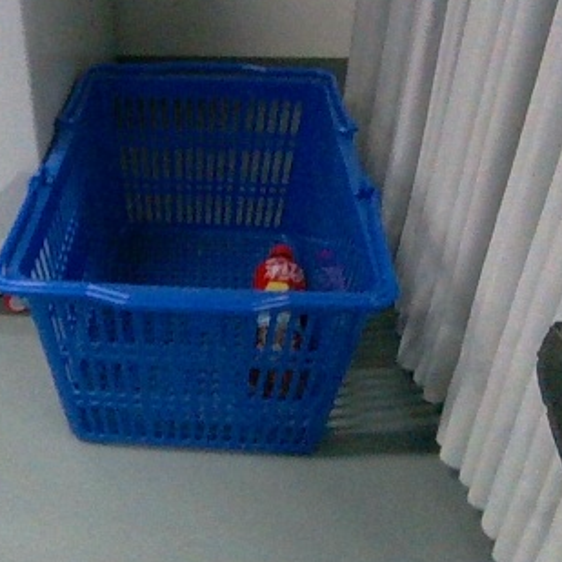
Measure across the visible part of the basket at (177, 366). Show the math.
Physical span ≈ 33.2 cm
Edge pixels: (6, 243), (391, 266)
Span in pixels = √((391 - 6)² + (266 - 243)²) = 386 px
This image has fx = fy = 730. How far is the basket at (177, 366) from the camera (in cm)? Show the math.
Distance from the camera = focal length · physical span / span in pixels = 730 · 33.2 / 386 = 62.8 cm
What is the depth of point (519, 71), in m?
0.54
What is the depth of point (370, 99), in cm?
91.2
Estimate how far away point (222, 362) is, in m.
0.67
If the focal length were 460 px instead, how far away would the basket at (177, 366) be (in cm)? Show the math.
Distance from the camera = focal length · physical span / span in pixels = 460 · 33.2 / 386 = 39.6 cm
